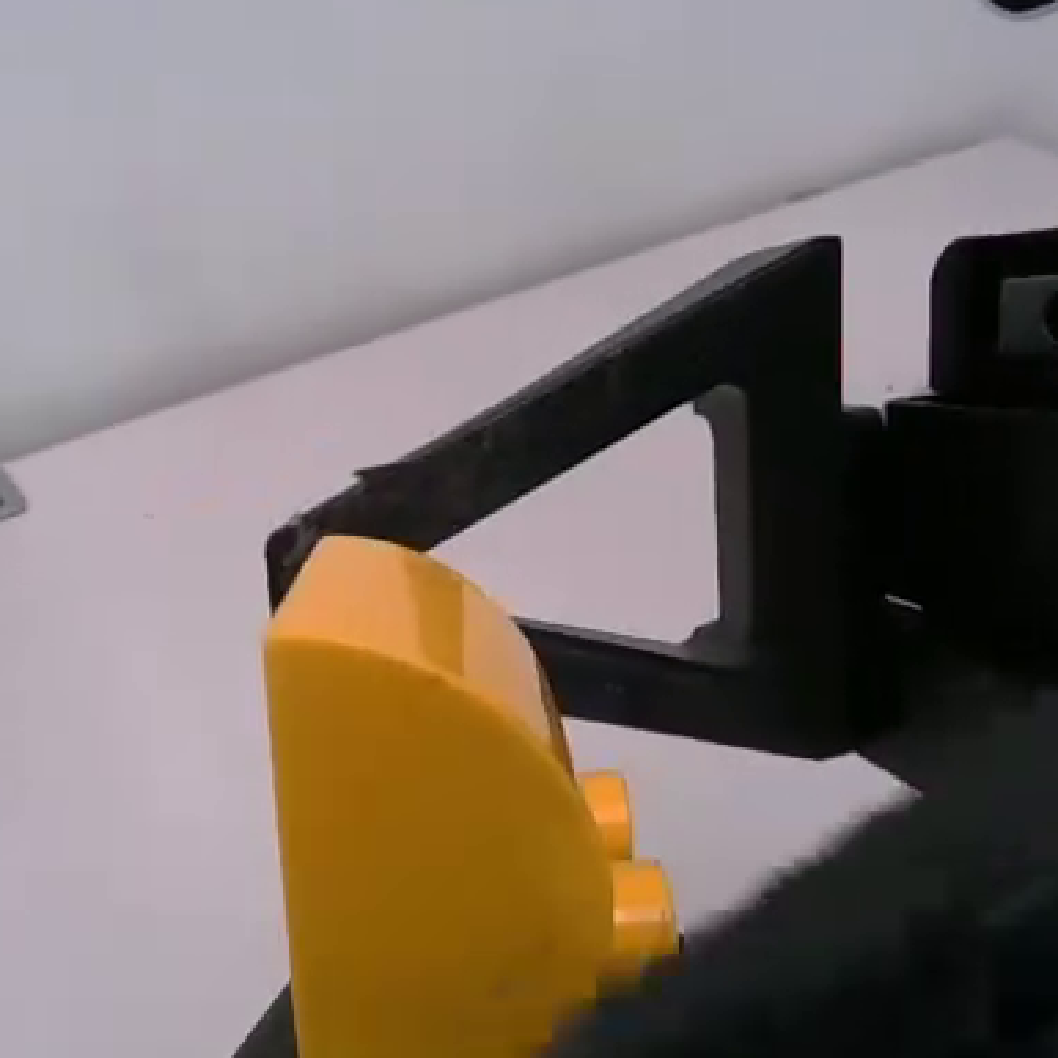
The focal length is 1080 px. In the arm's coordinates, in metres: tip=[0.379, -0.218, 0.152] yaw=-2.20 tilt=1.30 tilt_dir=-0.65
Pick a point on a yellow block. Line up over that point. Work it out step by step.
Yellow block: pixel (424, 905)
Spot straight below the gripper: (493, 1001)
Error right in the image: about -0.008 m
Error up in the image: about -0.012 m, ignoring height (the point only appears above the landing spot because of the viewpoint)
Image right, in the arm's axes = (cos(yaw), sin(yaw)) = (cos(-2.20), sin(-2.20)) = (-0.589, -0.808)
Image up, in the arm's axes = (-sin(yaw), cos(yaw)) = (0.808, -0.589)
Move = error right * image right + error up * image up = -0.008 * (-0.589, -0.808) + (-0.012) * (0.808, -0.589) = (-0.005, 0.014) m
New position = tip + move = (0.379, -0.218) + (-0.005, 0.014) = (0.374, -0.204) m
Length of the move = sqrt((-0.005)^2 + 0.014^2) = 0.015 m
Lined up to begin with (within 0.02 m)? 0.015 < 0.02, so yes
